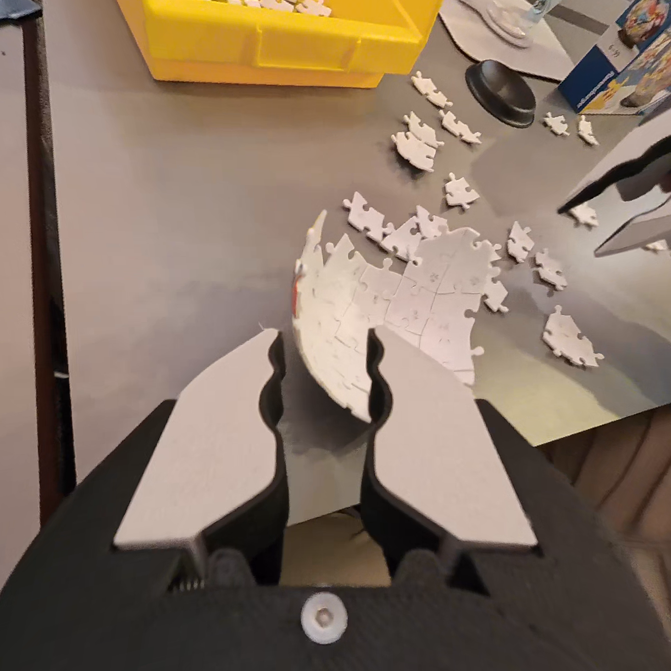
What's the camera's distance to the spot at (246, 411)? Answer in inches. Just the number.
3
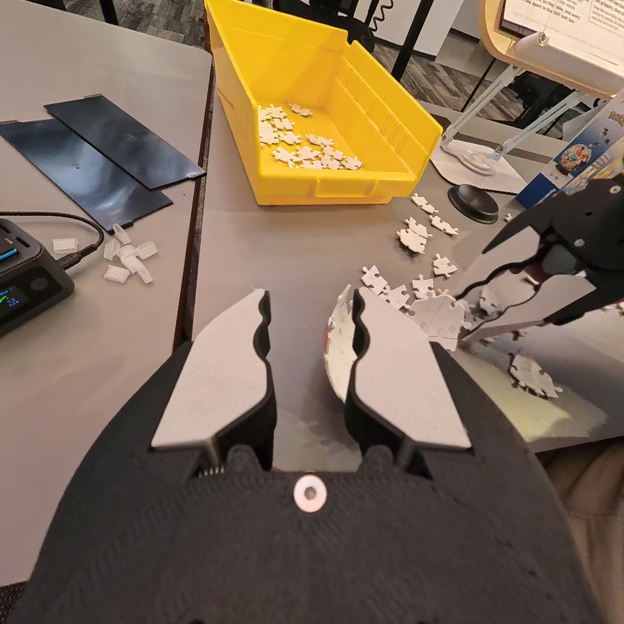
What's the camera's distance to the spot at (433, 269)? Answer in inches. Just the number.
13
